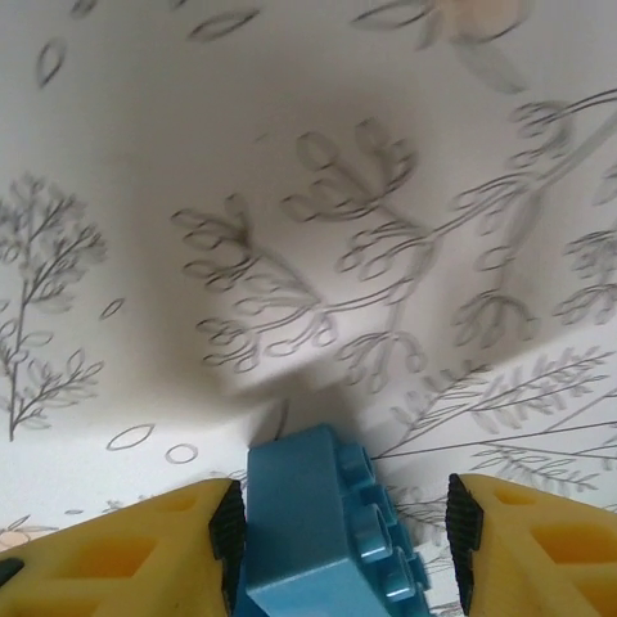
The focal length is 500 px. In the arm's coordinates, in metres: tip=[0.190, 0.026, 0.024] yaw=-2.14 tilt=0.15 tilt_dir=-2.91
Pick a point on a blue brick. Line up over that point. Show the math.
Blue brick: at (311, 559)
Spot straight below the gripper: (346, 499)
Error right in the image ~ -0.008 m
Error up in the image ~ -0.005 m
Image right, in the arm's axes = (cos(yaw), sin(yaw)) = (cos(-2.14), sin(-2.14)) = (-0.539, -0.842)
Image up, in the arm's axes = (-sin(yaw), cos(yaw)) = (0.842, -0.539)
Move = error right * image right + error up * image up = -0.008 * (-0.539, -0.842) + (-0.005) * (0.842, -0.539) = (0.000, 0.009) m
New position = tip + move = (0.190, 0.026) + (0.000, 0.009) = (0.190, 0.035) m
Distance to move = sqrt(0.000**2 + 0.009**2) = 0.009 m
Lined up to begin with (within 0.02 m)? 0.009 < 0.02, so yes
